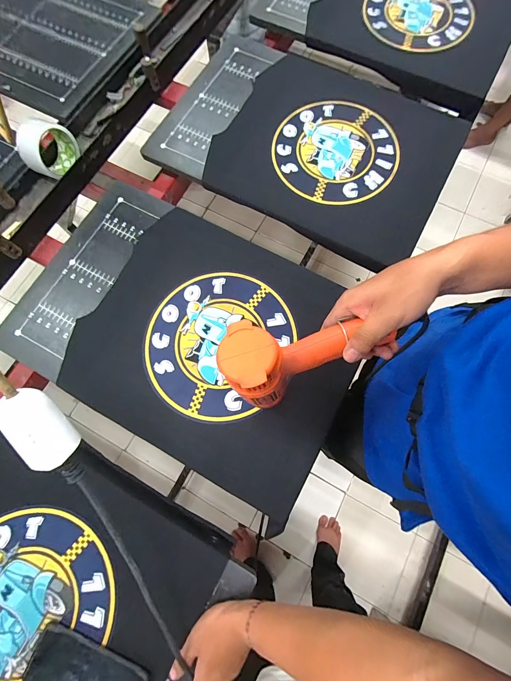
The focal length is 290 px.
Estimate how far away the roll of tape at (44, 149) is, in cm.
58.9
